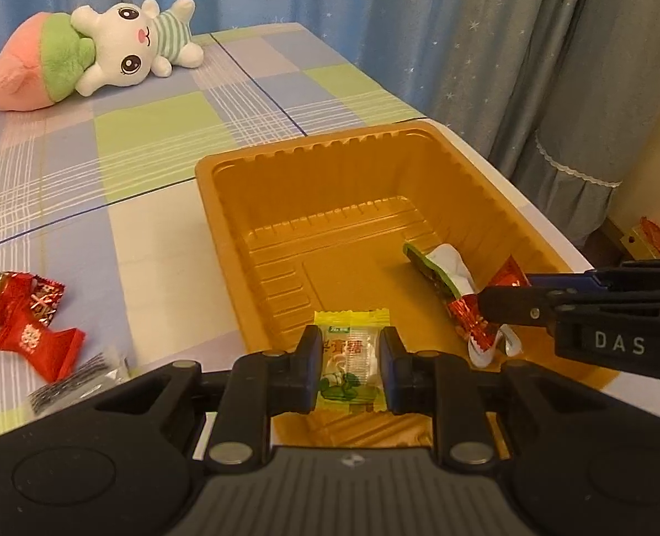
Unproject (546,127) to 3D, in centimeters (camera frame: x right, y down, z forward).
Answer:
(71.6, -45.9, 117.4)

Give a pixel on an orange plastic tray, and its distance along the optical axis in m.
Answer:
[307, 146], 0.319 m

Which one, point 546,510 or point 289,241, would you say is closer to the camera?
point 546,510

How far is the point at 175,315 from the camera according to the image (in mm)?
285

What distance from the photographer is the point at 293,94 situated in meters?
0.49

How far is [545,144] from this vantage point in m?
1.20

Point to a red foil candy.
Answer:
(473, 323)

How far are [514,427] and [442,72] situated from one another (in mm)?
1277

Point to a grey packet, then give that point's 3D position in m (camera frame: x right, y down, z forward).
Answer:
(76,382), at (-0.161, 0.076, 0.220)

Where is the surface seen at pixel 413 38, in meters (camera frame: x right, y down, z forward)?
(0.191, -0.537, 0.849)

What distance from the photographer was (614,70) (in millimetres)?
847

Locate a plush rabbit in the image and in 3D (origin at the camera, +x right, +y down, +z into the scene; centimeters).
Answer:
(102, 46), at (-30.7, -28.5, 42.7)

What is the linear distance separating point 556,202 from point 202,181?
4.218 feet

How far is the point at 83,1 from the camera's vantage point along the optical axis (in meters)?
0.49

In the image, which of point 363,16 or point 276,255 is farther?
point 363,16

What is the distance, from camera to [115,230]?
12.94 inches

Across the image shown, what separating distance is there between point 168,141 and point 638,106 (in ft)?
4.02

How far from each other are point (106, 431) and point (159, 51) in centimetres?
57.2

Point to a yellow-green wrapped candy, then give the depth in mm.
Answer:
(350, 371), 143 mm

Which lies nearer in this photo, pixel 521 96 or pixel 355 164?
pixel 355 164

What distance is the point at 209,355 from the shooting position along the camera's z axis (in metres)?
0.27

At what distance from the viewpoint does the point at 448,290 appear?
29.0 centimetres
